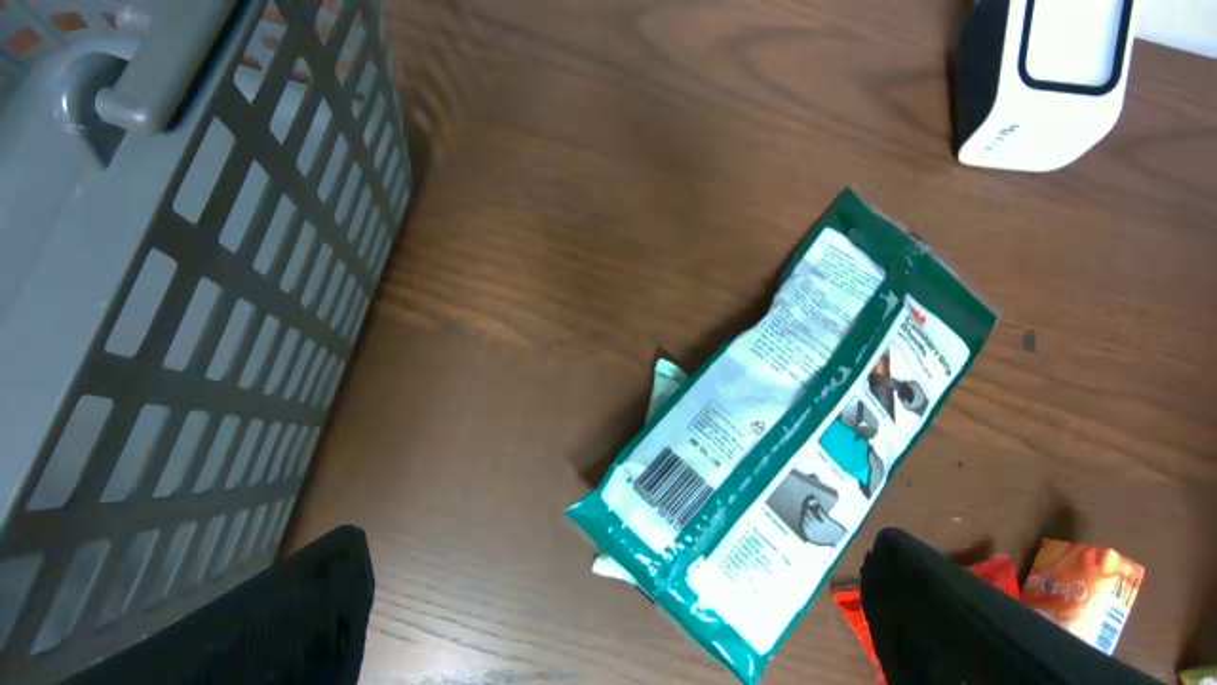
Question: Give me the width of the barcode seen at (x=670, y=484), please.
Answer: About 0.04 meters

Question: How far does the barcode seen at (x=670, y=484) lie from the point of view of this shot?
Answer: About 0.34 meters

